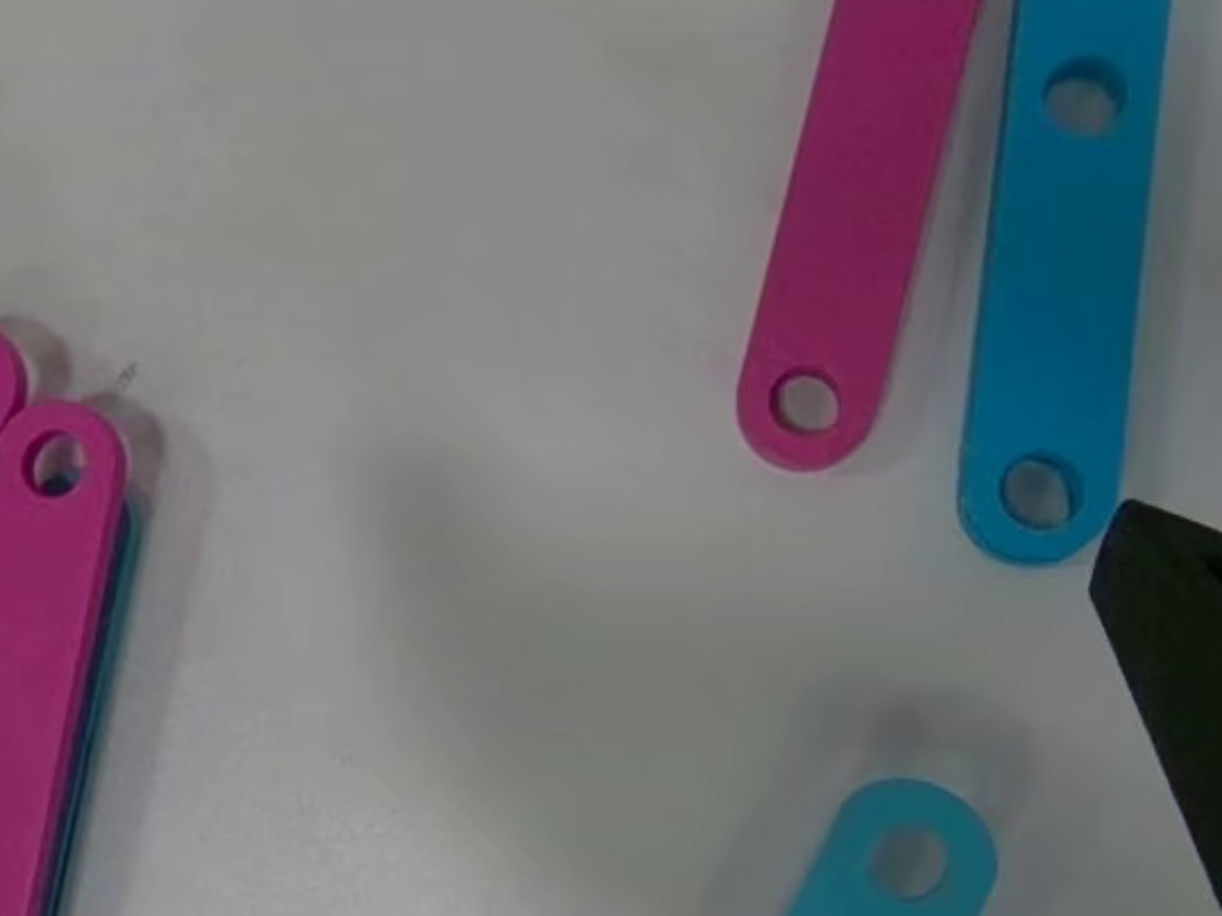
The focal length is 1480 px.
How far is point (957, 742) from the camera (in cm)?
19.0
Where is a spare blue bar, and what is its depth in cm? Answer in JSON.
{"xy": [1075, 175], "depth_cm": 18.4}
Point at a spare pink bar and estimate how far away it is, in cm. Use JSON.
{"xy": [880, 130], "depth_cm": 18.9}
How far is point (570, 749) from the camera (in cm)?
20.1
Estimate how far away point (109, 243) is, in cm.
22.2
